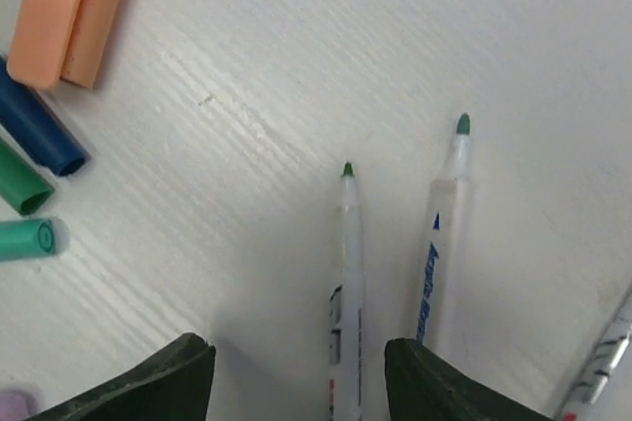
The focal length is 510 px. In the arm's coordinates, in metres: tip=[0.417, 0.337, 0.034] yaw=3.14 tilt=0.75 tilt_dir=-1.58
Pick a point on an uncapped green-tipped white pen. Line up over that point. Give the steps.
Uncapped green-tipped white pen: pixel (344, 364)
Going straight down, the gripper lands at: (297, 335)
Error right in the picture ≈ 0.015 m
Error up in the picture ≈ -0.010 m
Picture right, in the arm's axes = (cos(yaw), sin(yaw)) = (cos(3.14), sin(3.14)) = (-1.000, 0.002)
Picture up, in the arm's axes = (-sin(yaw), cos(yaw)) = (-0.002, -1.000)
Move = error right × picture right + error up × picture up = 0.015 × (-1.000, 0.002) + (-0.010) × (-0.002, -1.000) = (-0.015, 0.010) m
New position = tip + move = (0.417, 0.337) + (-0.015, 0.010) = (0.402, 0.347) m
Distance to move = √((-0.015)² + 0.010²) = 0.018 m
Lined up already (within 0.02 m)? 0.018 < 0.02, so yes
